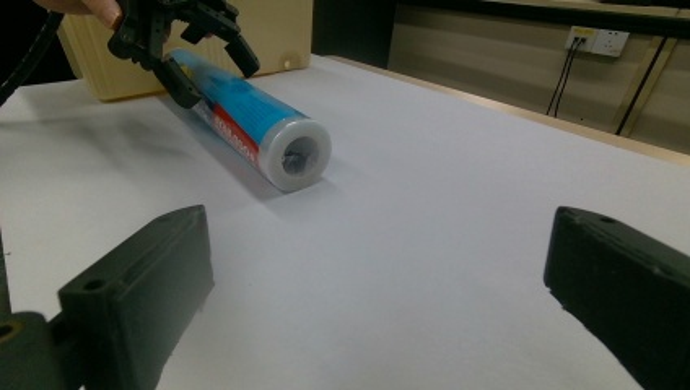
### What's the distance between the roll near column 251, row 122 and the point at column 508, row 112? A rough figure will do. Tell me briefly.
Just about 335 mm.

### What distance is the roll near column 251, row 122 from the camera at? A rough figure will do. Tell me briefly.
Somewhere near 274 mm.

### Roughly how much farther back than the point at column 249, row 99 is the point at column 539, row 70? A rough figure will do. Tell me briefly.
About 1060 mm further away.

### How far off is the point at column 508, row 112 from whoever took this picture? A rough figure will do. Tell me briefly.
The depth is 449 mm.

### Can you tell how far the point at column 409, row 39 is from the camera? A rough figure will do. Tell me briefly.
The camera is 1695 mm from the point at column 409, row 39.

### Give the depth of the point at column 191, row 342 relative to the camera. A rough figure will do. Tell me briefly.
Estimated at 171 mm.

### How far does the point at column 349, row 121 lie from the point of view of this shot? A rough figure will do. Tell me briefly.
The camera is 410 mm from the point at column 349, row 121.

